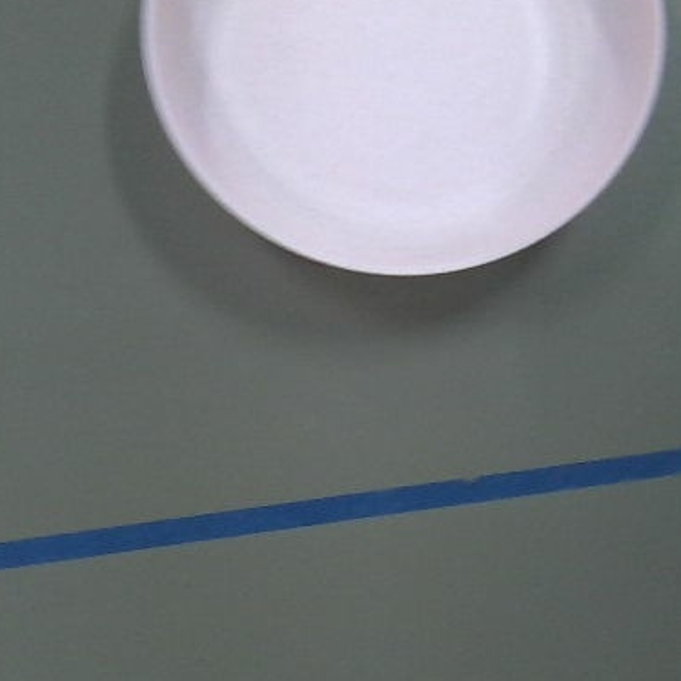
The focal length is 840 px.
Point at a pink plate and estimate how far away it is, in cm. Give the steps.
Location: (396, 132)
Opposite edges: (166, 131), (641, 131)
Size in pixels = 641 - 166 = 475 px
Actual size ~ 18.1 cm
Depth = focal length * actual size / size in pixels = 840 * 18.1 / 475 = 32.0 cm
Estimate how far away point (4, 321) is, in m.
0.331
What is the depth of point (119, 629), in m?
0.321
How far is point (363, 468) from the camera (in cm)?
33.3
